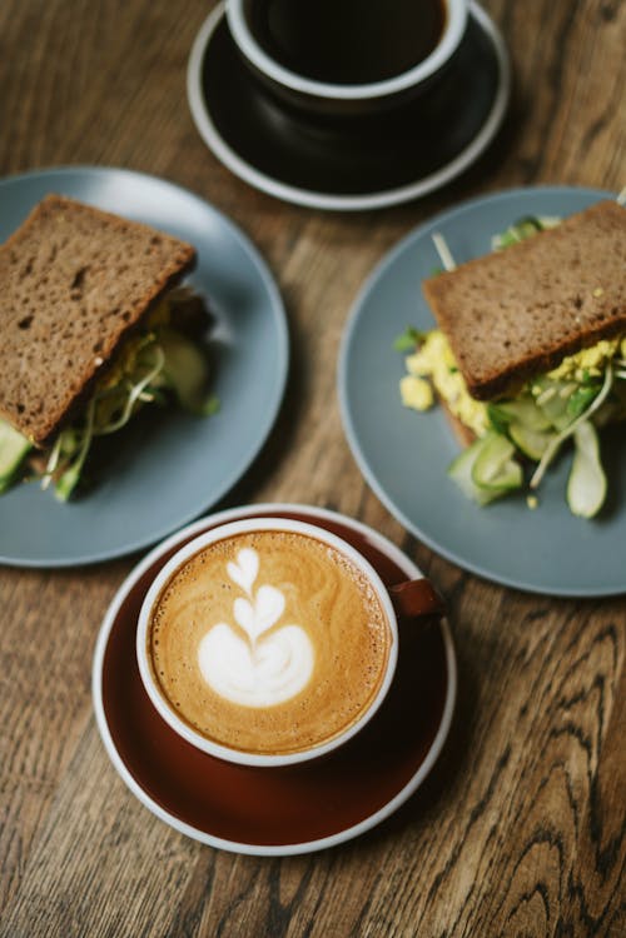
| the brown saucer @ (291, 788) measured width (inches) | 5.7 |
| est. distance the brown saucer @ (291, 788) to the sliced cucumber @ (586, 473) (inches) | 7.6 |
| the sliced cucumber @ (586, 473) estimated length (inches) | 1.7 |
